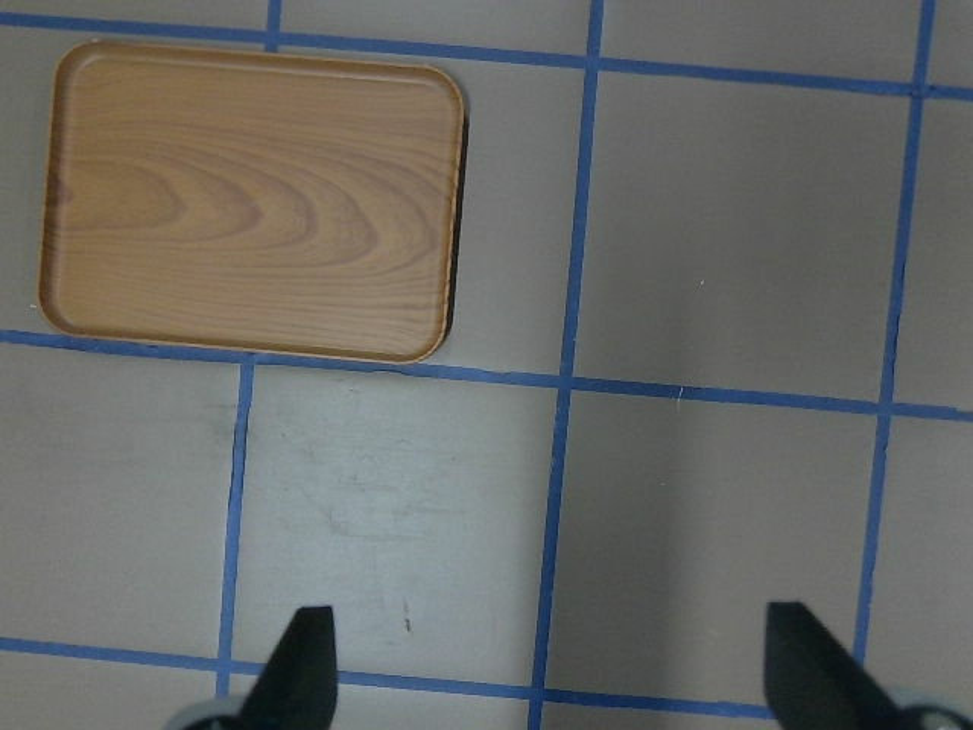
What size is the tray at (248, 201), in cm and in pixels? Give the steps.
Physical span ≈ 30.8 cm
Edges: (48, 185), (454, 217)
Span in pixels = sqrt((454 - 48)^2 + (217 - 185)^2) = 407 px
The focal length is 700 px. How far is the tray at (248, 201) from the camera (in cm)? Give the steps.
Depth = focal length * physical span / span in pixels = 700 * 30.8 / 407 = 53.0 cm
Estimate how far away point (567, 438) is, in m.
0.533
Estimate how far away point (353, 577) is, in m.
0.537
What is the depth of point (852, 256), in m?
0.527
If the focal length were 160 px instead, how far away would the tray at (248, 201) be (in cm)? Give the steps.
Depth = focal length * physical span / span in pixels = 160 * 30.8 / 407 = 12.1 cm
